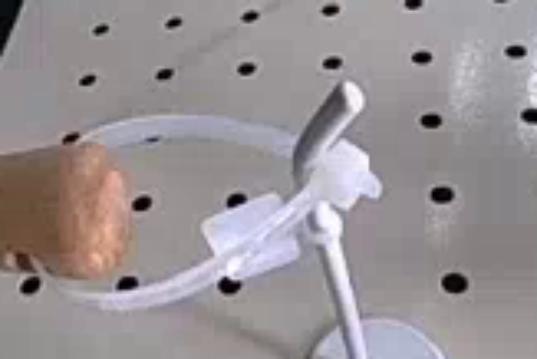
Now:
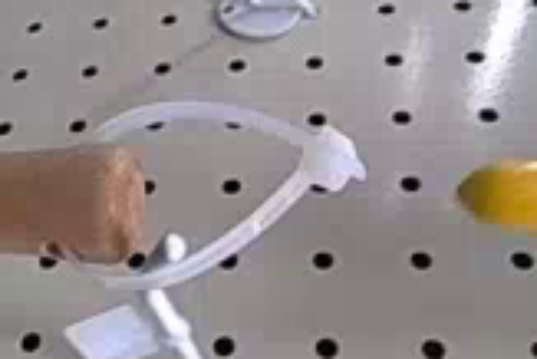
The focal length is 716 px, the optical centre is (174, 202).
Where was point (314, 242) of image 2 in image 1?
[432, 176]
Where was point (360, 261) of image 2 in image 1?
[484, 195]
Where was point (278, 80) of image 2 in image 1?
[375, 21]
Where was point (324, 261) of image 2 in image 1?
[443, 196]
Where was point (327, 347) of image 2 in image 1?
[455, 282]
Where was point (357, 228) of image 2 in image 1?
[477, 162]
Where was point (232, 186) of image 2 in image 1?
hidden
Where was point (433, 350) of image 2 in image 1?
out of view
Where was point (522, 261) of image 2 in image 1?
out of view
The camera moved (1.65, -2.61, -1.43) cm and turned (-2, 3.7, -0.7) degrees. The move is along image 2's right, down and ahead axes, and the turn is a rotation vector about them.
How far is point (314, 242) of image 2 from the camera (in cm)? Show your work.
Same point in image 1: (432, 176)
Lens distortion: small
With the camera's turn undone = (432, 176) rotated by (2, -3.7, 0.7) degrees = (382, 155)
Shift in y = 155 - 242 = -87 px
Pixels from centre = 155 - 202 = -47 px
Depth = (focal length * move down - pixels from centre * move ahead) / shift = (716 * (-2.61) - (-47) * (-1.43)) / (-87) = (-1868.76 - 67.21) / (-87) = -1935.97 / (-87) = 22.3 cm
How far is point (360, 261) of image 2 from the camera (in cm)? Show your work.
Same point in image 1: (484, 195)
Lens distortion: small
With the camera's turn undone = (484, 195) rotated by (2, -3.7, 0.7) degrees = (431, 174)
Shift in y = 174 - 261 = -87 px
Pixels from centre = 174 - 202 = -28 px
Depth = (focal length * move down - pixels from centre * move ahead) / shift = (716 * (-2.61) - (-28) * (-1.43)) / (-87) = (-1868.76 - 40.04) / (-87) = -1908.8 / (-87) = 21.9 cm
